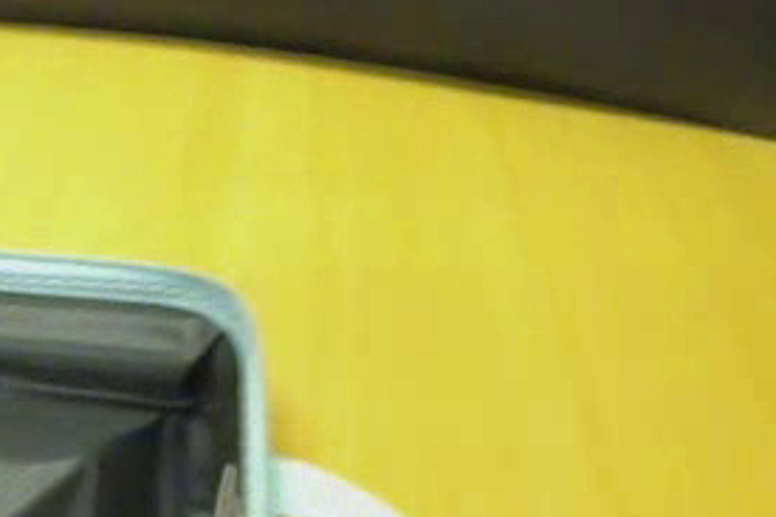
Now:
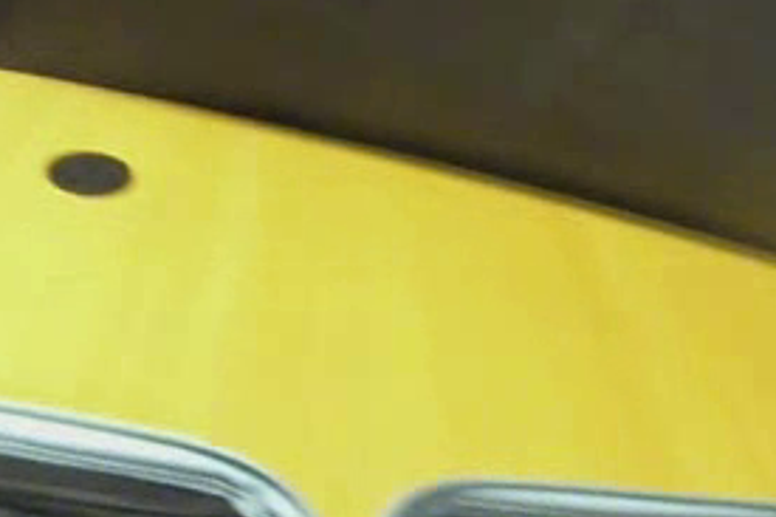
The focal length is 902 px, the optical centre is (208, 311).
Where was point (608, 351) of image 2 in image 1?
[189, 176]
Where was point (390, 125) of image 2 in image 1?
[51, 9]
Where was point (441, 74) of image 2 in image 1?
out of view
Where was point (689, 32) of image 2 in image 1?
out of view
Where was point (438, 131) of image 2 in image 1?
[94, 8]
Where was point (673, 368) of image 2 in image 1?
[262, 187]
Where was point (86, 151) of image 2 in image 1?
out of view
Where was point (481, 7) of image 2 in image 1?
out of view
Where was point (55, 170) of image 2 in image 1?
out of view
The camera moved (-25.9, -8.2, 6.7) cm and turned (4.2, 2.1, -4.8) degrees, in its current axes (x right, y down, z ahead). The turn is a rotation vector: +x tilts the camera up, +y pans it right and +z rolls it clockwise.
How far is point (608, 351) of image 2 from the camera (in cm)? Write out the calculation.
Match in image 1: (189, 176)
Lens distortion: too large to triangulate
Depth ≈ 49.2 cm
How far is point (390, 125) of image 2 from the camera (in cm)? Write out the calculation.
Match in image 1: (51, 9)
Lens distortion: too large to triangulate
Depth ≈ 62.3 cm
